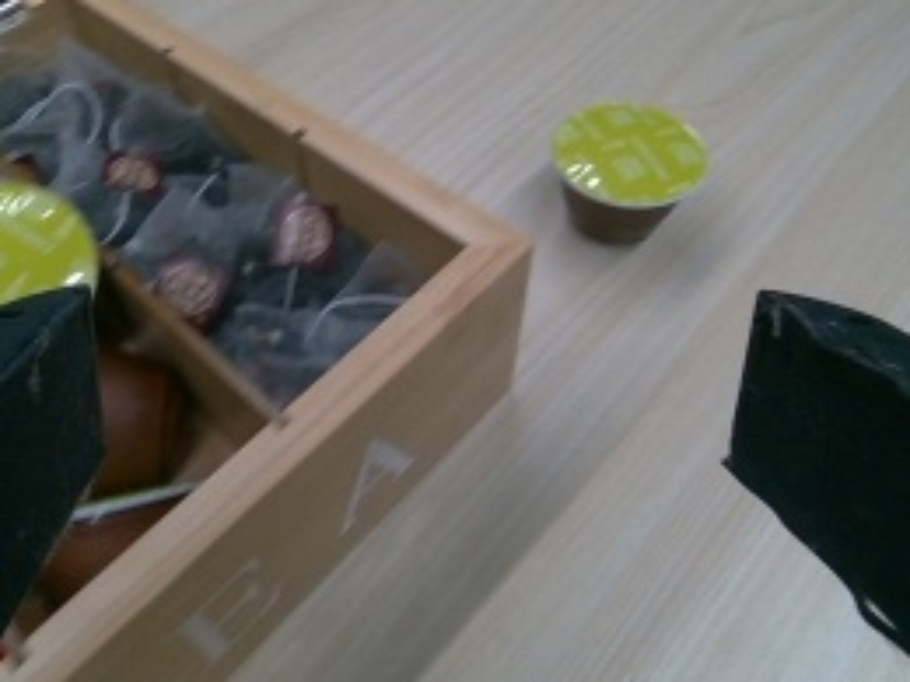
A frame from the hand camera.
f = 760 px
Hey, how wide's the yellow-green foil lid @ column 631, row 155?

~0.052 m

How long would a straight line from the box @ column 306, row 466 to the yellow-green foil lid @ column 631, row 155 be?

~0.172 m

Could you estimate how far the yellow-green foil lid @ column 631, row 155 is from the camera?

~0.271 m

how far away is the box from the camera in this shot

~0.173 m

